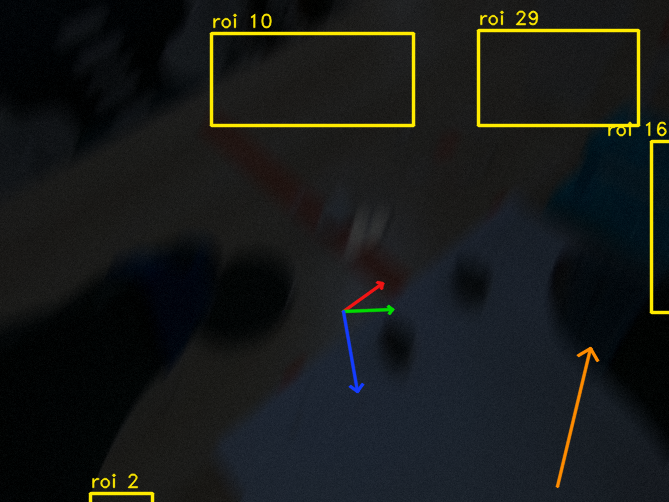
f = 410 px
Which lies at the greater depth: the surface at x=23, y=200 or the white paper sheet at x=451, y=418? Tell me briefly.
The surface at x=23, y=200, I'd say.
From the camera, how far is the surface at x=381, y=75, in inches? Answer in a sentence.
The surface at x=381, y=75 sits about 19.2 inches away.
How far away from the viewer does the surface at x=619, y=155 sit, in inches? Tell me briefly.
Roughly 10.5 inches from the viewpoint.
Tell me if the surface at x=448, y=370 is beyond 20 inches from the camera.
no
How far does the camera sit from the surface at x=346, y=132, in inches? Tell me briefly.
Roughly 17.1 inches from the viewpoint.
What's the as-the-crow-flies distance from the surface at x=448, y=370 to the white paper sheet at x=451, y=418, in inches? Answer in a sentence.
That's roughly 1.2 inches.
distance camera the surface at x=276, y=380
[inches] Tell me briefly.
Looks like 11.3 inches.
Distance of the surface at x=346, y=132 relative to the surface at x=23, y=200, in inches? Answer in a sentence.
I get 14.1 inches.
